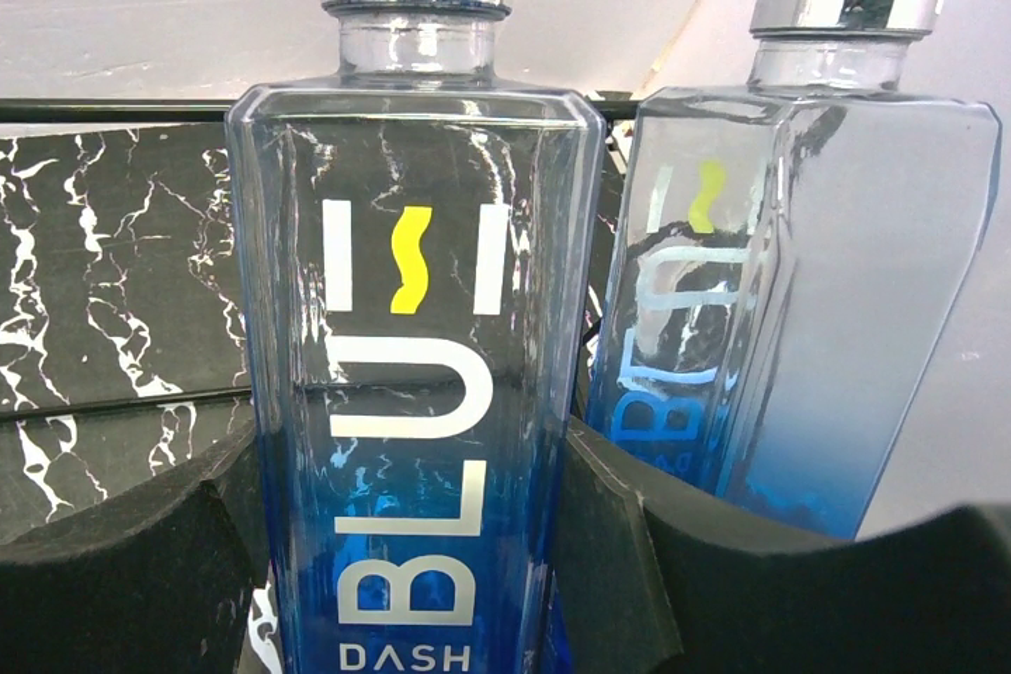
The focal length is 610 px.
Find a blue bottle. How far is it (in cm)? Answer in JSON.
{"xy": [417, 164], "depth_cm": 9.2}
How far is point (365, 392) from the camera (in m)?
0.106
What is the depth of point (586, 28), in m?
0.408
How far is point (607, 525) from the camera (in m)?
0.095
